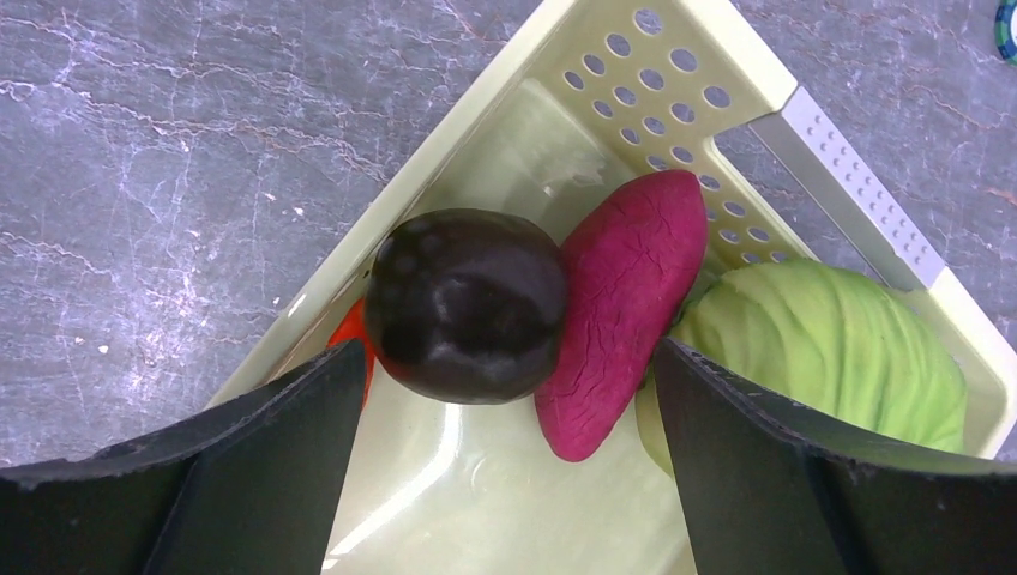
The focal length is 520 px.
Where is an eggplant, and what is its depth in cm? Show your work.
Location: (468, 284)
Edges: (366, 293), (564, 318)
Size in pixels = √((564 − 366)² + (318 − 293)²) = 200 px
Real size ≈ 5.8 cm
Depth = focal length × real size ÷ size in pixels = 520 × 5.8 ÷ 200 = 15.1 cm
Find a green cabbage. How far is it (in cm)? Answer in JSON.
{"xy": [795, 322], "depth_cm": 14.7}
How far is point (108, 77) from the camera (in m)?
0.164
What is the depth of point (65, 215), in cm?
16.4
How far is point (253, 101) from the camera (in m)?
0.176
